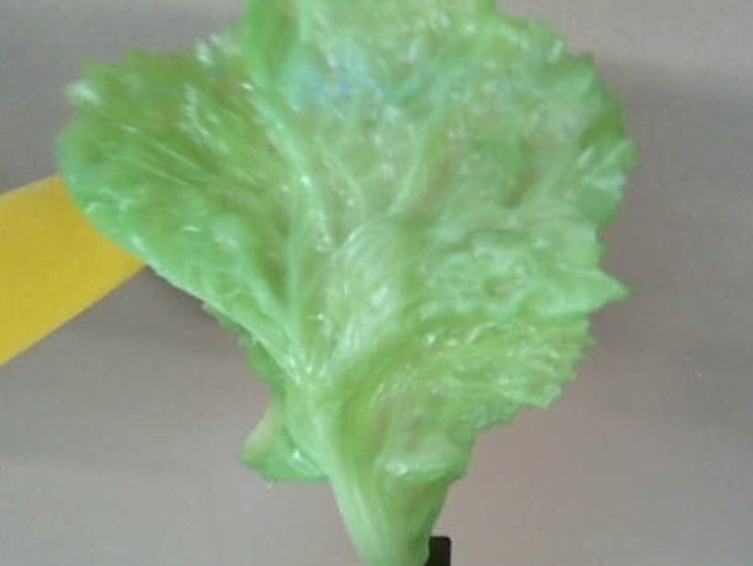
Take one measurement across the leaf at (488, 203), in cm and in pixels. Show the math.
Real size: about 10.7 cm
Endpoints: (250, 360), (621, 116)
Size in the image = sqrt((621 - 250)^2 + (360 - 116)^2) = 444 px
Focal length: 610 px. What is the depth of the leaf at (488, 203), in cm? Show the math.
Depth = focal length * real size / size in the image = 610 * 10.7 / 444 = 14.7 cm
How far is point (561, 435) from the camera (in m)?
0.306
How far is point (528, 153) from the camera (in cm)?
13.4
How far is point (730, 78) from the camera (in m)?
0.217
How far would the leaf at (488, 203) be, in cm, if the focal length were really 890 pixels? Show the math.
Depth = focal length * real size / size in the image = 890 * 10.7 / 444 = 21.4 cm
